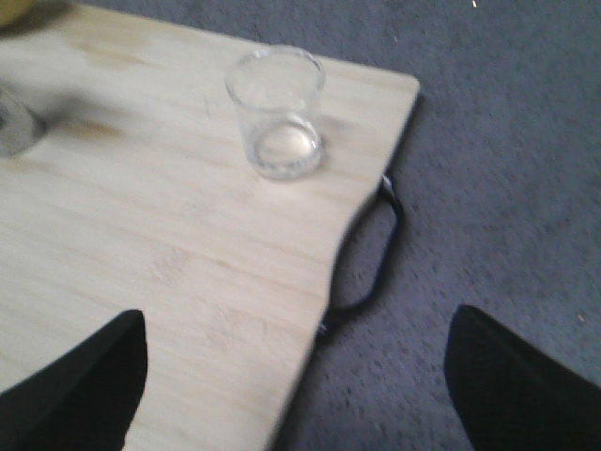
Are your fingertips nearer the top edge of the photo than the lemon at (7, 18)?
no
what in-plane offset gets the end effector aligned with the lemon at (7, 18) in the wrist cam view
8.5 in left and 3.4 in up
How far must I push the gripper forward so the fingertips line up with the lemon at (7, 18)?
10.8 in
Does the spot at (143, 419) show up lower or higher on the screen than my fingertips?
lower
